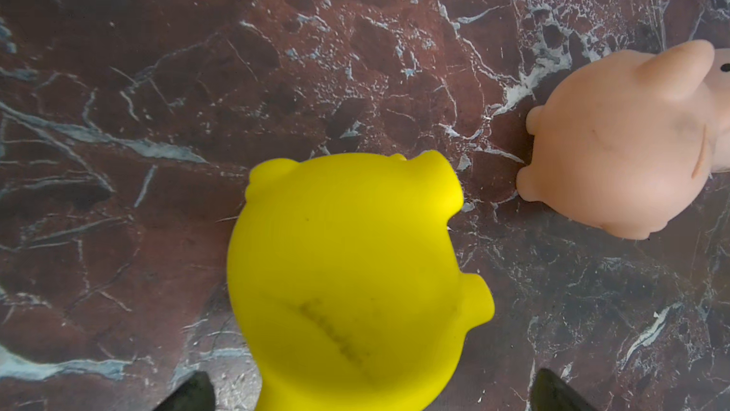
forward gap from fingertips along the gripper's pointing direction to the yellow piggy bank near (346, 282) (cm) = 2.5
